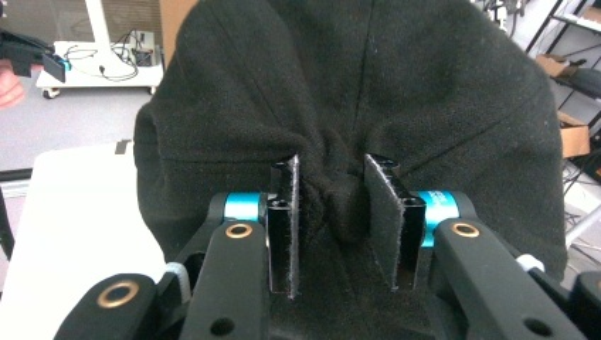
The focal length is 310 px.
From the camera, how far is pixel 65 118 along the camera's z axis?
1.75m

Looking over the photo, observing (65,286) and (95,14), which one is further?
(95,14)

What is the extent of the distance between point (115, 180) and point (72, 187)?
70mm

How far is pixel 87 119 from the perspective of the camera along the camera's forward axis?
1769 millimetres

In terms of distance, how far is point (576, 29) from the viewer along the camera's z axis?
8.537ft

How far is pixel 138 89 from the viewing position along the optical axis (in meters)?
2.11

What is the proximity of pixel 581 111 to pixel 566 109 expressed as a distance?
0.352 ft

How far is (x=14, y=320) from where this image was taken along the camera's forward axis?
386 mm

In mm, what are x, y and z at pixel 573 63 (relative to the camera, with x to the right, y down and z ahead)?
(2329, -909, 2610)

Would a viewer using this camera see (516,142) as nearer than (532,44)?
Yes

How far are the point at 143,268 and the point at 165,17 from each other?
171.3 centimetres

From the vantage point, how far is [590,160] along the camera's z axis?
2394 millimetres

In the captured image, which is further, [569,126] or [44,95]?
[569,126]

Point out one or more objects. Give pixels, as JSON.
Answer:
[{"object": "hat", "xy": [355, 106]}]

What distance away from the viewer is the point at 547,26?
2.65m

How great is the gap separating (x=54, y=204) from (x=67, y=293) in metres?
0.19

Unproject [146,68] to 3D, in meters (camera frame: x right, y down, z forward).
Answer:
(-1.079, -0.710, 2.155)

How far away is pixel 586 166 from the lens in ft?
7.93
